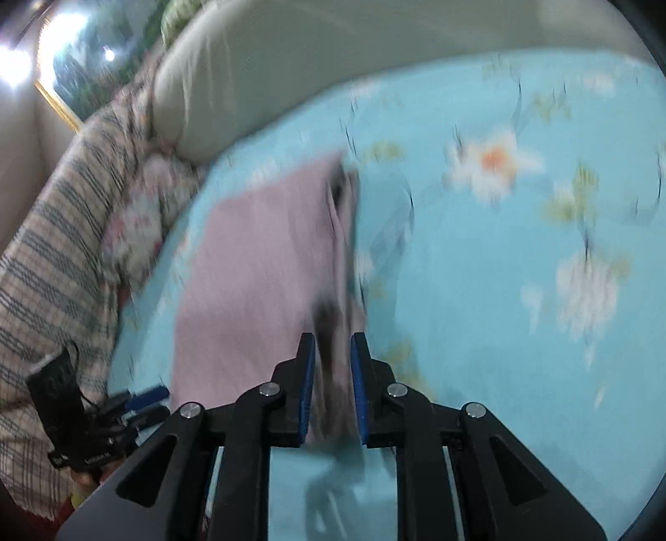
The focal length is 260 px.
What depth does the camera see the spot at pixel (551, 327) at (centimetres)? 9.8 cm.
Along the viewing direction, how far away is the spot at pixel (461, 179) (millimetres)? 200 mm.
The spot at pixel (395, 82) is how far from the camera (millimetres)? 335 mm.
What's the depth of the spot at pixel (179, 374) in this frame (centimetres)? 20.4 cm.
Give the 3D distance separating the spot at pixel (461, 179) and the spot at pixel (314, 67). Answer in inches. 14.7 in.
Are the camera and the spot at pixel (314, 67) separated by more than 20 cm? Yes.
